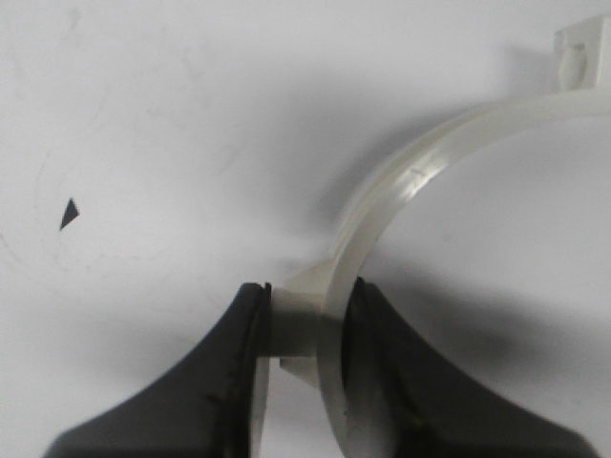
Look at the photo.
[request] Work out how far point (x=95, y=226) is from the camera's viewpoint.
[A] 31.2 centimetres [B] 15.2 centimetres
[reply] B
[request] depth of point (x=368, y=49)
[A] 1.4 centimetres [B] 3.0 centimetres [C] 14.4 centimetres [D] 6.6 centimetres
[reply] C
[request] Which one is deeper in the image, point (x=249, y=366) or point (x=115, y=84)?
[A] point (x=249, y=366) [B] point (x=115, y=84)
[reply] B
